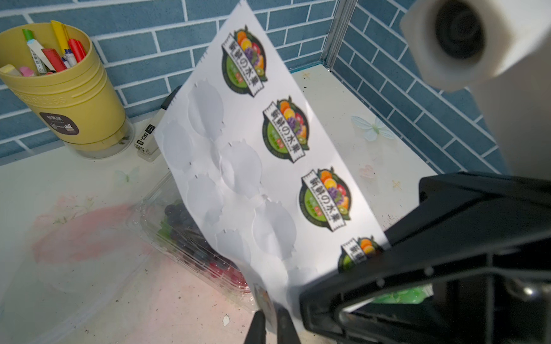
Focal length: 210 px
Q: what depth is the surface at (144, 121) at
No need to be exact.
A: Roughly 44 cm.
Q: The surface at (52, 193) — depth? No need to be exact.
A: About 33 cm from the camera.
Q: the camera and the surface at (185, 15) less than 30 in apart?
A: Yes
